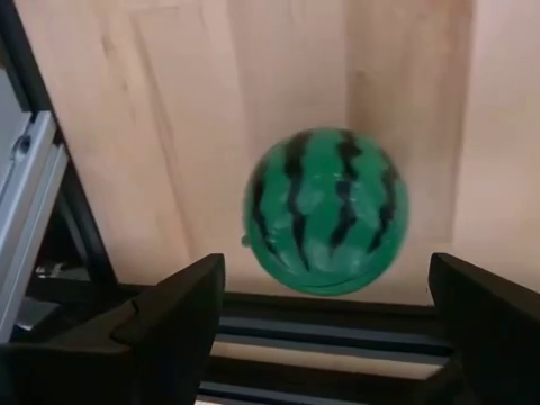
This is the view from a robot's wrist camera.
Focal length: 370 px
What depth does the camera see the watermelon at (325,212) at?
The camera depth at the watermelon at (325,212) is 10.6 cm.
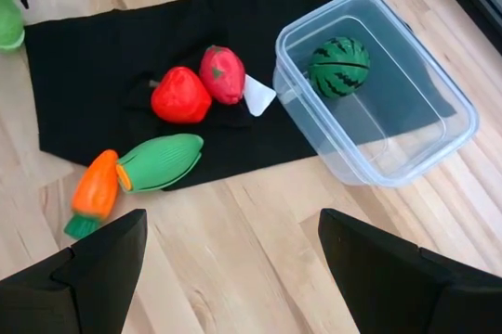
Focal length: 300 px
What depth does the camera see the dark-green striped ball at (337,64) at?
The camera depth at the dark-green striped ball at (337,64) is 29.5 cm.
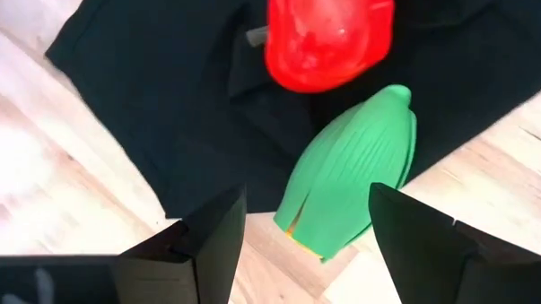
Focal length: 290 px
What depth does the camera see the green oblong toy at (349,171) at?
The camera depth at the green oblong toy at (349,171) is 12.5 cm.
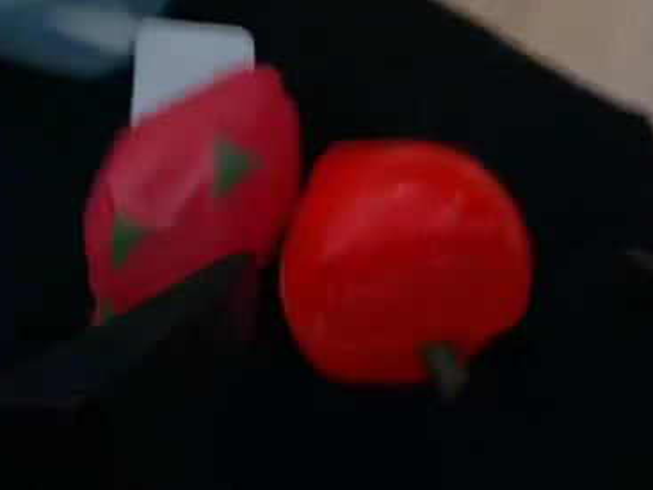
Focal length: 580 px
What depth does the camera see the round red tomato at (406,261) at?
The camera depth at the round red tomato at (406,261) is 11.8 cm.
